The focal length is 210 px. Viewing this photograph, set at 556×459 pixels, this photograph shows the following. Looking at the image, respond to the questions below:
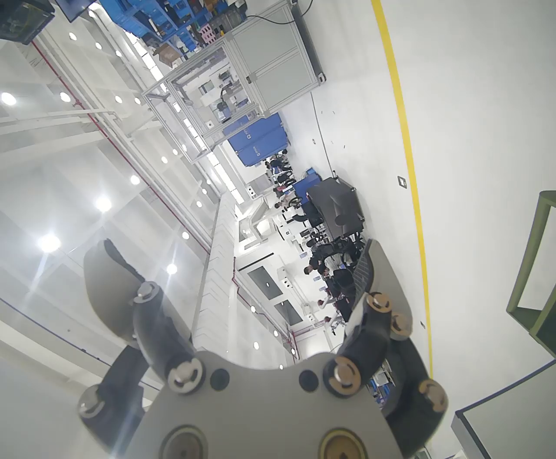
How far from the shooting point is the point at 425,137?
1174 millimetres

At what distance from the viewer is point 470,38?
67.8cm

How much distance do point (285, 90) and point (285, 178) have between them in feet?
14.21

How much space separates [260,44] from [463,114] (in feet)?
6.53

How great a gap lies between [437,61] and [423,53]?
0.338ft

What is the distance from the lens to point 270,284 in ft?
24.28

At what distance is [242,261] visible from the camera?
707.2 cm

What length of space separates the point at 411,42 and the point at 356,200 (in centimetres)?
228.6

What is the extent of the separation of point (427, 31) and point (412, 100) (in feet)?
1.16

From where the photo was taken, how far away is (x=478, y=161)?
880mm

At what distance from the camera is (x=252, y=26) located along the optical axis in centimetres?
188.0

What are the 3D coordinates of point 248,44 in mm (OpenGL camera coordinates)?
(-182, 1851, -1947)

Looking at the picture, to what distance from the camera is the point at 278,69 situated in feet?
6.87

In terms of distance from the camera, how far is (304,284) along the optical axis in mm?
7235

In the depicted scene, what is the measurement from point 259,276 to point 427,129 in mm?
6575

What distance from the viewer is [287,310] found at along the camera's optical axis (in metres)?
7.81

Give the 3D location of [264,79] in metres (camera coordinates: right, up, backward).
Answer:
(-0.020, 1.602, -2.111)

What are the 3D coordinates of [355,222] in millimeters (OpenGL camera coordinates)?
(1379, 148, -3162)
